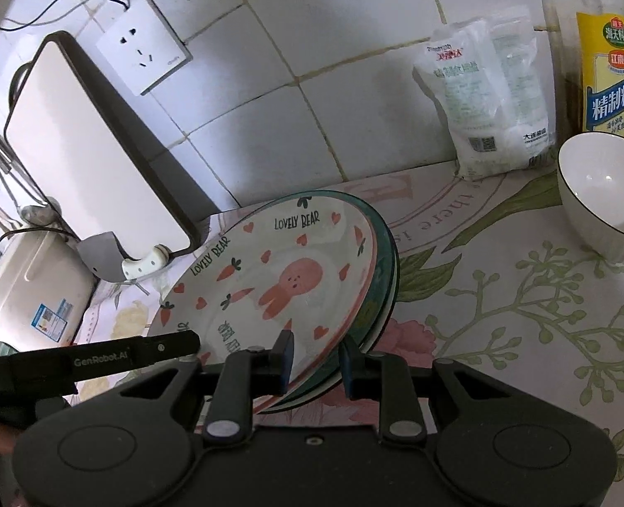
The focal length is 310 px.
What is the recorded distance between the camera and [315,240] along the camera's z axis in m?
0.22

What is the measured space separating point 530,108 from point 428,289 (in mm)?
187

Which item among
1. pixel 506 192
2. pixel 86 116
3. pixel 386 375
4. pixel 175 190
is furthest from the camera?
pixel 175 190

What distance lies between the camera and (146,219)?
0.38 meters

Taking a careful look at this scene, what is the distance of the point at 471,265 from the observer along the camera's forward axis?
0.705ft

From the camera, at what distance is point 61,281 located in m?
0.44

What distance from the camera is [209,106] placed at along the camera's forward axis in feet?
0.98

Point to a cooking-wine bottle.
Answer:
(609, 71)

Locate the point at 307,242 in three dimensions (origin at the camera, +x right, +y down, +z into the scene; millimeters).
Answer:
(-3, -8, 227)

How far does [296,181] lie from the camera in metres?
0.37

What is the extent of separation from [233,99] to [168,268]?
0.25 m

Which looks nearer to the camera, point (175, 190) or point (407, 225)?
point (407, 225)

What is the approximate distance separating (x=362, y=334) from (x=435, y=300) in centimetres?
9.9

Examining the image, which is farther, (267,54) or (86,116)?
(86,116)

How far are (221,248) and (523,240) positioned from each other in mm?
253

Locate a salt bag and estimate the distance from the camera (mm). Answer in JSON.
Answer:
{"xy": [489, 100], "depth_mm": 203}

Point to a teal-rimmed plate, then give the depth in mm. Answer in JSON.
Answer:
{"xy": [383, 249], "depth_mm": 161}

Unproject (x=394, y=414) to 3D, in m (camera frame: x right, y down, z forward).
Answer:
(0.019, 0.036, 0.061)

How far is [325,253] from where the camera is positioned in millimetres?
209

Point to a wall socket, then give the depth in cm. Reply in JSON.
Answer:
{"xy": [142, 46], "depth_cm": 23.2}

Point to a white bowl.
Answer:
[605,195]

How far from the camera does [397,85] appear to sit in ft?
0.83
